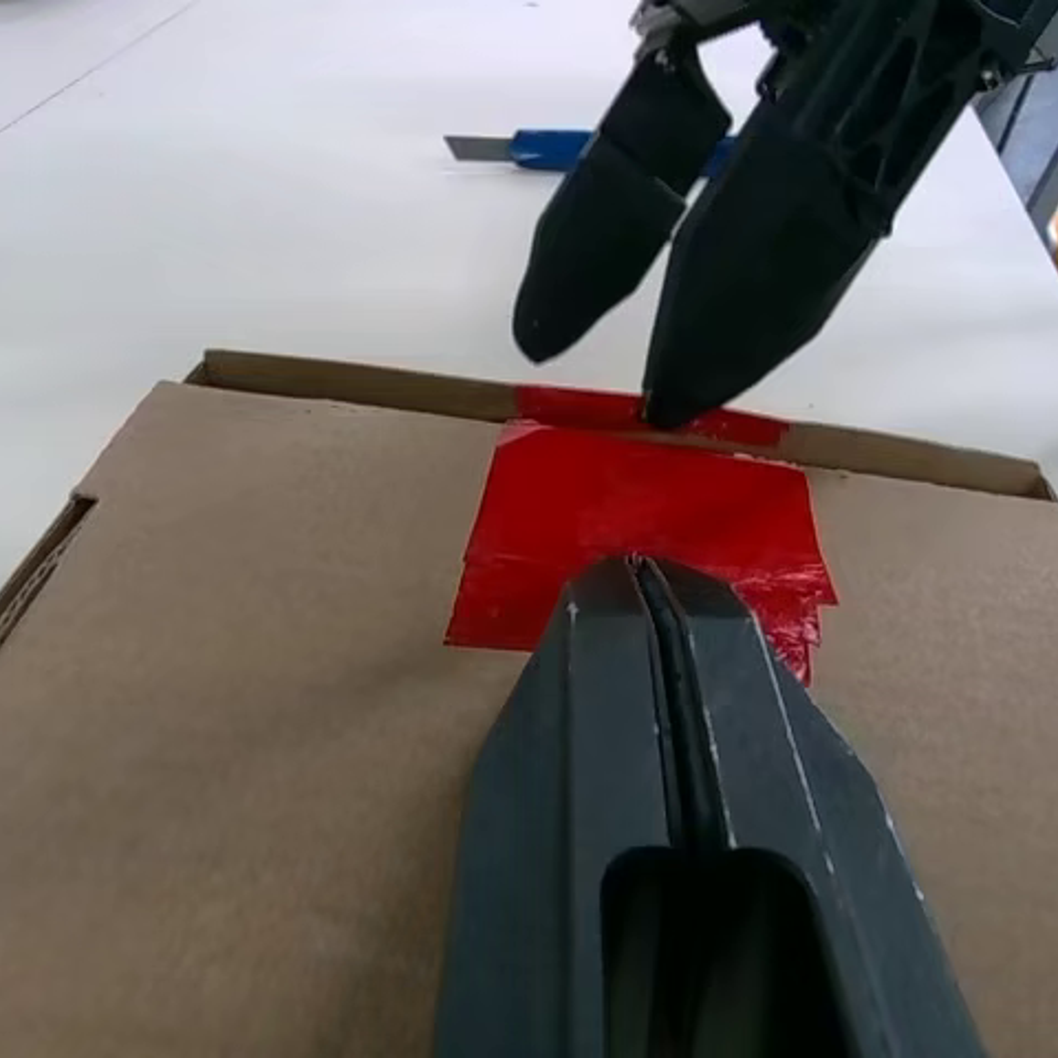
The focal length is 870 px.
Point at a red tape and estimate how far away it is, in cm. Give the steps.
Location: (571, 497)
Endpoints: (473, 532), (824, 567)
Span in pixels = sqrt((824 - 473)**2 + (567 - 532)**2) = 353 px
Physical span ~ 4.7 cm
Distance = focal length * physical span / span in pixels = 870 * 4.7 / 353 = 11.6 cm
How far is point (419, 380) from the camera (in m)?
0.162
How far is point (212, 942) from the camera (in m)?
0.076
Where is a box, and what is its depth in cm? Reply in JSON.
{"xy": [166, 799], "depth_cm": 8.6}
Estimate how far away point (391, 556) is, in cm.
11.1
